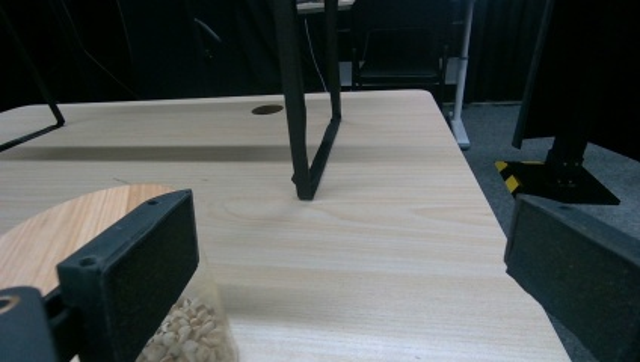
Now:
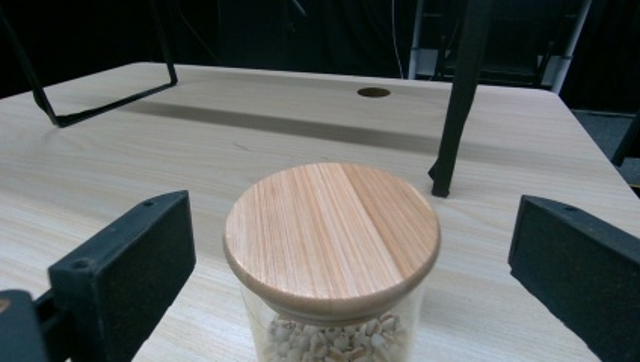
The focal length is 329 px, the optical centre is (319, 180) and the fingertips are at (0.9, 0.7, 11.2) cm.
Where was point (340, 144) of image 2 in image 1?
[222, 163]
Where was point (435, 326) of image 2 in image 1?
[274, 322]
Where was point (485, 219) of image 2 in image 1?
[342, 214]
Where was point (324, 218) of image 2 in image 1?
[78, 239]
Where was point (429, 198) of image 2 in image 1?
[294, 203]
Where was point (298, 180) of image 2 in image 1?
[78, 207]
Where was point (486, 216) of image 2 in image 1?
[344, 211]
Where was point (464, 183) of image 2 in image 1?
[331, 184]
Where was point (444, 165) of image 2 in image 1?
[300, 170]
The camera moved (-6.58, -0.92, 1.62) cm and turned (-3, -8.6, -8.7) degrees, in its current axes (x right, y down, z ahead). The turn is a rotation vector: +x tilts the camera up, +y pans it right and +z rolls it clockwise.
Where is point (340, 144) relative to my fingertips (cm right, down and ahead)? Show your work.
In image 1: (222, 163)
Lens distortion: small
Without the rotation = (222, 163) rotated by (3, 8.6, 8.7) degrees = (278, 136)
Disparity in x = 278 - 340 = -62 px
Pixels from centre = 278 - 319 = -41 px
Depth = (focal length · move right - pixels from centre · move ahead) / disparity = (329 · (-6.58) - (-41) · 1.62) / (-62) = (-2164.82 - (-66.42)) / (-62) = -2098.4 / (-62) = 33.8 cm
Right of the camera = (x - centre x) · depth / focal length = (340 - 319) · 33.8 / 329 = 2.2 cm
Down from the camera = (y - centre y) · depth / focal length = (144 - 180) · 33.8 / 329 = -3.7 cm
From the fingertips = (right, down, depth) - fingertips = (2.2, -3.7, 33.8) - (0.9, 0.7, 11.2) = (1.3, -4.4, 22.6) cm
Between the fingers? no
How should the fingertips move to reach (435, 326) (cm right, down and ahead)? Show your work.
In image 1: (274, 322)
Lens distortion: small
Without the rotation = (274, 322) rotated by (3, 8.6, 8.7) degrees = (305, 296)
Disparity in x = 305 - 435 = -130 px
Pixels from centre = 305 - 319 = -14 px
Depth = (focal length · move right - pixels from centre · move ahead) / disparity = (329 · (-6.58) - (-14) · 1.62) / (-130) = (-2164.82 - (-22.68)) / (-130) = -2142.14 / (-130) = 16.5 cm
Right of the camera = (x - centre x) · depth / focal length = (435 - 319) · 16.5 / 329 = 5.8 cm
Down from the camera = (y - centre y) · depth / focal length = (326 - 180) · 16.5 / 329 = 7.3 cm
From the fingertips = (right, down, depth) - fingertips = (5.8, 7.3, 16.5) - (0.9, 0.7, 11.2) = (4.9, 6.6, 5.3) cm
Between the fingers? no
